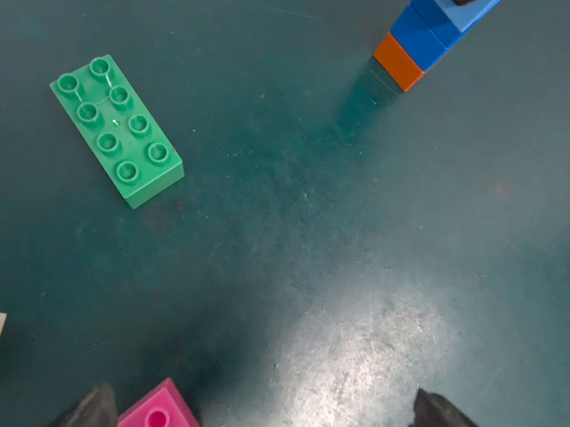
Turn this photo upside down. Is the blue block at (415, 36) then to the left or right of the gripper?
Answer: Left
Reading the camera's view from left to right, is the gripper reached before the blue block at (415, 36)?
Answer: Yes
If you scatter-plot the objects' pixel coordinates on matplotlib's default y-up axes without inverting them, which of the green brick at (116, 124) or the blue block at (415, 36) is plotted higher?
Answer: The green brick
